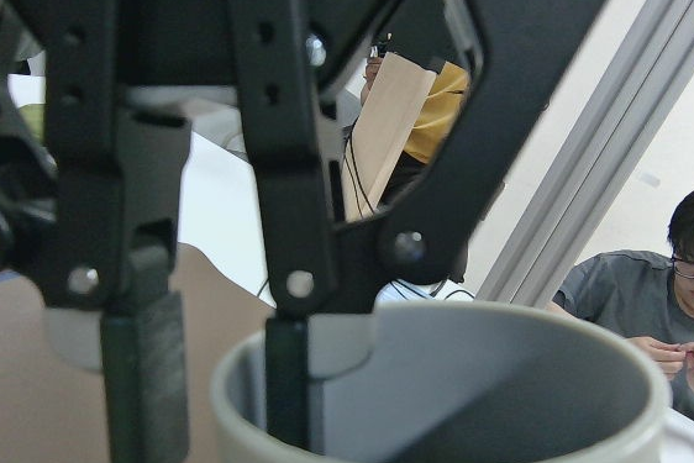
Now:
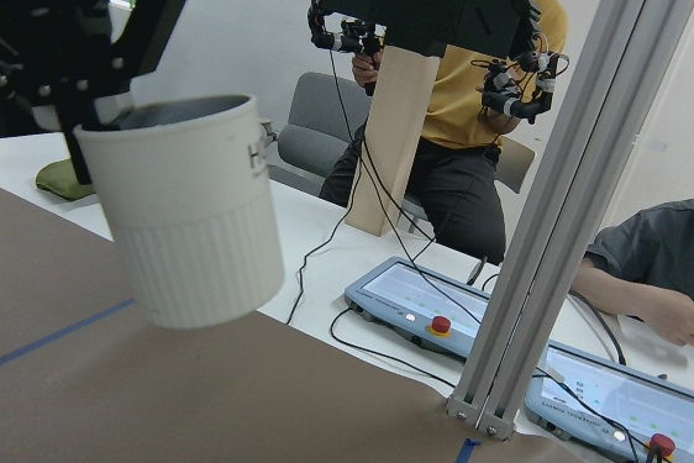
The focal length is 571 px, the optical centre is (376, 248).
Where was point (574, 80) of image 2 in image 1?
[593, 98]
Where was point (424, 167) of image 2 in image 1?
[400, 179]
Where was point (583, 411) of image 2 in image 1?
hidden
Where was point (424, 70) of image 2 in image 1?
[420, 83]
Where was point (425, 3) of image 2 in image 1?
[433, 17]
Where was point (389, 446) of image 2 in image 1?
hidden
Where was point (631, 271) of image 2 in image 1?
[584, 308]
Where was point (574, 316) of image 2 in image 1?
hidden
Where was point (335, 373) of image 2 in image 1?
hidden
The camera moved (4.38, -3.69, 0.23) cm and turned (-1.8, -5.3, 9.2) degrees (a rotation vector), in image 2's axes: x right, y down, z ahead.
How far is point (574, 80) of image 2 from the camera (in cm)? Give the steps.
In image 1: (593, 98)
Lens distortion: small
With the camera's turn undone = (593, 98) rotated by (1.8, 5.3, -9.2) degrees = (628, 34)
Shift in x = 628 - 574 = 54 px
Pixels from centre = 628 - 376 = 252 px
Depth = (focal length * move right - pixels from centre * move ahead) / shift = (571 * 4.38 - 252 * 0.23) / 54 = (2500.98 - 57.96) / 54 = 2443.02 / 54 = 45.2 cm
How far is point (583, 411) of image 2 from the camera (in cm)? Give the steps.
In image 1: hidden, so can't triangulate
Estimated depth ~ 78.1 cm
